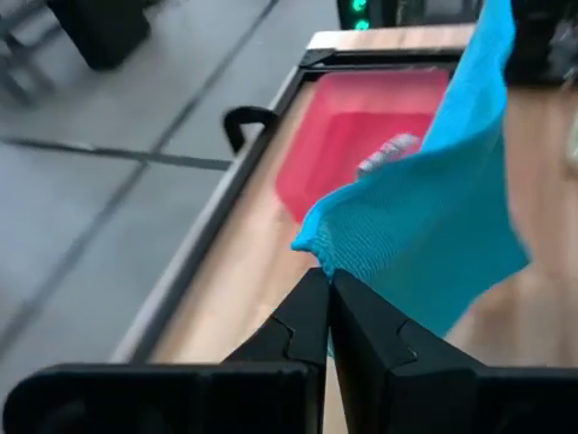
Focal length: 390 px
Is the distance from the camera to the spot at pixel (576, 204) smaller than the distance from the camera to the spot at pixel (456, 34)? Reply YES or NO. YES
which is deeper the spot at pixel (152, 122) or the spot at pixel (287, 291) The spot at pixel (152, 122)
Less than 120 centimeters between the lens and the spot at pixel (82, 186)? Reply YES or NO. NO
